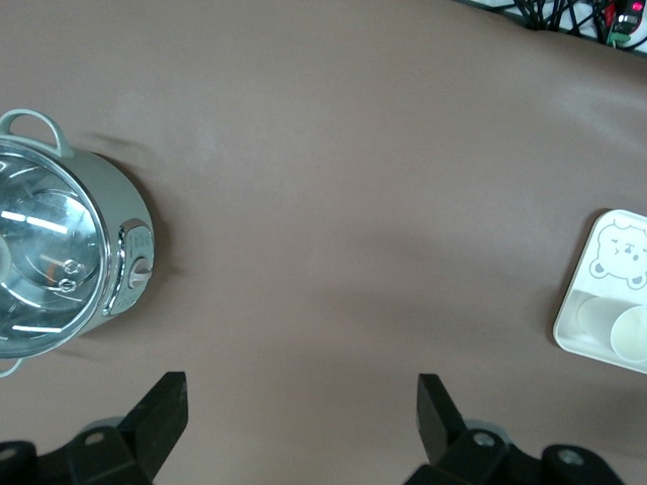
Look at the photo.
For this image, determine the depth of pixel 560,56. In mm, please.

543mm.

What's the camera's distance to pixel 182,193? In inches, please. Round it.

22in.

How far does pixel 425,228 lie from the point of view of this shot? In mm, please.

569mm.

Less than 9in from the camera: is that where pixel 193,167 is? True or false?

False.

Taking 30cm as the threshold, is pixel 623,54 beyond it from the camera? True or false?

True.

